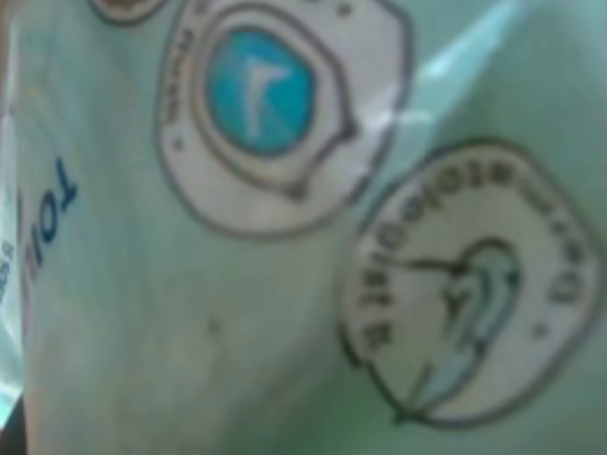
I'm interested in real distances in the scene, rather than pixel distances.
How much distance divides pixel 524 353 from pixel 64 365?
1.86 inches

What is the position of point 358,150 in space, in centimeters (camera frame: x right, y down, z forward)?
(0.5, -0.7, 7.4)

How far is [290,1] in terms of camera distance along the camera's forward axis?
7.4 cm

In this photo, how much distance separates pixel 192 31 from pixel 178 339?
3.0 centimetres

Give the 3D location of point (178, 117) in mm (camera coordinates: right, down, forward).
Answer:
(-12, -11, 73)

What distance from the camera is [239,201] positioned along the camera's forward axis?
0.238 ft

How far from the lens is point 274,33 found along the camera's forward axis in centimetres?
7.3

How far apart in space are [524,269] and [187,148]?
0.120ft

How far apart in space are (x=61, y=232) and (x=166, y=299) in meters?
0.013

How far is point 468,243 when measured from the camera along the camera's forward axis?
0.267 feet

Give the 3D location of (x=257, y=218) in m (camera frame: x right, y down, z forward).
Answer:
(-0.004, -0.001, 0.073)

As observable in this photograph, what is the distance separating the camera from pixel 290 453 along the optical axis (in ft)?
0.247

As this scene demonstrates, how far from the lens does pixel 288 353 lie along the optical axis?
0.073 m

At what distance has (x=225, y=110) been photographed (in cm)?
7.3

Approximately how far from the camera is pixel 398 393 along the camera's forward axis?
8.1cm

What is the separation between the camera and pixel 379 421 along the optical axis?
8.1 centimetres
